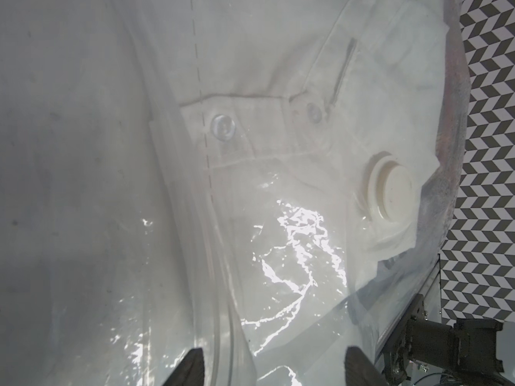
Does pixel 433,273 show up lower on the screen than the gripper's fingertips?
No
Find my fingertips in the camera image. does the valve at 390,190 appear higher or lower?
Higher
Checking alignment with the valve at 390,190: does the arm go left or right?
Right
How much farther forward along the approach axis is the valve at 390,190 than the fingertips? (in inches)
4.4 in
